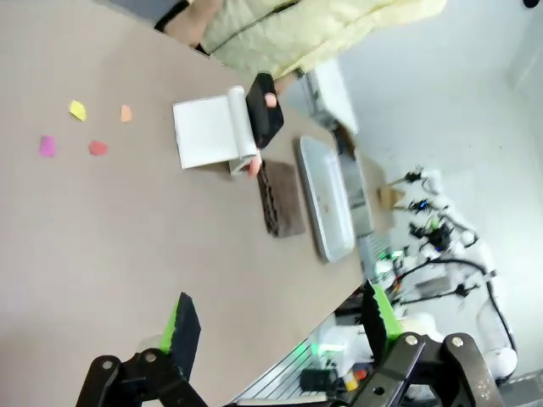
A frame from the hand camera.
distance camera the scraps seen at (98,148)
30.9 centimeters
Estimate how far from the lens the table seen at (103,230) is.
29.7 centimeters
How far does the camera sit from the spot at pixel (471,165)?
348.8 centimeters
What's the z-distance of the spot at pixel (153,256) from the camera?
35.3 centimeters
Does the camera see the spot at pixel (235,290) from a shorter distance than the spot at pixel (455,125)? (yes/no)
Yes
Distance of the spot at pixel (113,363) from the lens?
8.6 centimeters
